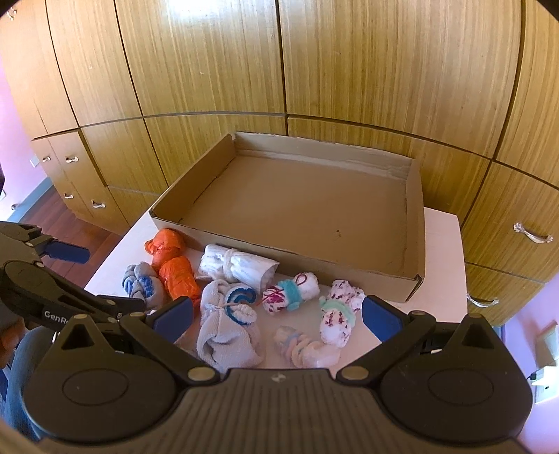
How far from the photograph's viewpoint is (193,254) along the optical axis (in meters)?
0.303

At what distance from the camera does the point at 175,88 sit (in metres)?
0.398

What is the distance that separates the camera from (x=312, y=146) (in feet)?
1.321

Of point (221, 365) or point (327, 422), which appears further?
point (221, 365)

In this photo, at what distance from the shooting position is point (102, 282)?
0.938ft

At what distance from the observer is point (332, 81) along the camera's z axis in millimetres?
314

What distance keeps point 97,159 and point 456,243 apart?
37.18 inches

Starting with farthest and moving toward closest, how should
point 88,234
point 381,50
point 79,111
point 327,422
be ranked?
1. point 88,234
2. point 79,111
3. point 381,50
4. point 327,422

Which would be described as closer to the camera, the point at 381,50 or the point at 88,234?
the point at 381,50

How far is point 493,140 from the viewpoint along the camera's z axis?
265 mm

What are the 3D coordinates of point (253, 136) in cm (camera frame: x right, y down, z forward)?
(-5.0, -17.9, 42.4)

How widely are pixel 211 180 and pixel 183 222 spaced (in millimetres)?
94

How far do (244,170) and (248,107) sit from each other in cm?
10.9

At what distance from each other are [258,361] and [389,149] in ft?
1.132

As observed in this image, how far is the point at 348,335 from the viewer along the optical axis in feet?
0.700

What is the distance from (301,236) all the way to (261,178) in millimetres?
137

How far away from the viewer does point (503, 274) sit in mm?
429

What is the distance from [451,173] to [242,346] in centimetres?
38.6

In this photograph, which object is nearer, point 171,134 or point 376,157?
point 376,157

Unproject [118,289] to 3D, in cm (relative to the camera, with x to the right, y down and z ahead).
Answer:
(-20.8, 6.4, 27.7)

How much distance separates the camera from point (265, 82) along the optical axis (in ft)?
1.144

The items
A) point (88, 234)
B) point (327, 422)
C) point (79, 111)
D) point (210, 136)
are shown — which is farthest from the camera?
point (88, 234)

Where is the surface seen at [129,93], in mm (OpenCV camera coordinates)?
(-338, -321, 431)
